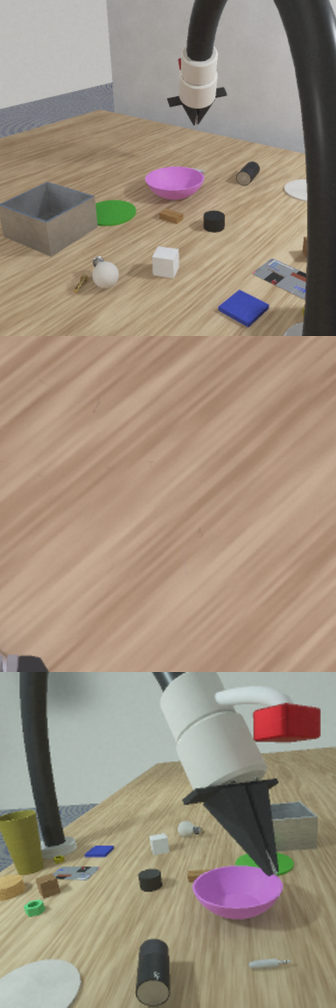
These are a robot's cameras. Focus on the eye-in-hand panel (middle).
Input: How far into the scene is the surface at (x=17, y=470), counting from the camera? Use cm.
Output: 22.6 cm
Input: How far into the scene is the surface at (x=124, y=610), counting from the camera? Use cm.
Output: 22.9 cm
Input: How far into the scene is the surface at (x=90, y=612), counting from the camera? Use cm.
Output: 22.5 cm
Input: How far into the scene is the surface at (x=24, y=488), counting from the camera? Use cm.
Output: 22.5 cm
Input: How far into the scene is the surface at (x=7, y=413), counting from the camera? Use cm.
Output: 22.8 cm
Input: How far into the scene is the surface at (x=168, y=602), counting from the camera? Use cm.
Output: 23.4 cm
